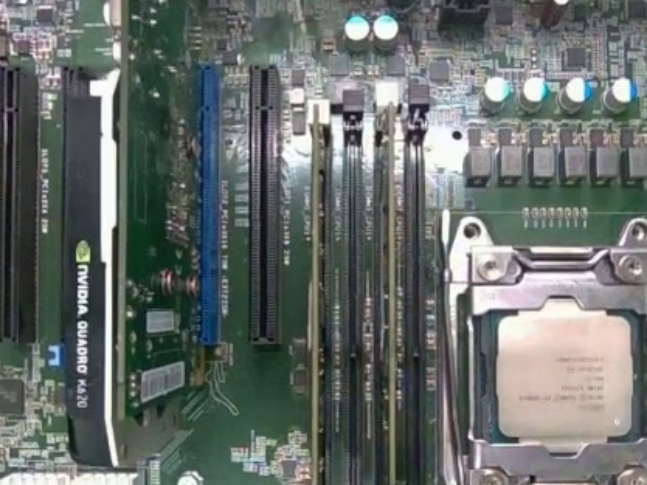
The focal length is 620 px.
For the silver processor chip, the width is 4 centimetres.
Relative to the camera, the black expansion card sits at a depth of 13 centimetres.
From the lens, the silver processor chip is about 20 centimetres away.
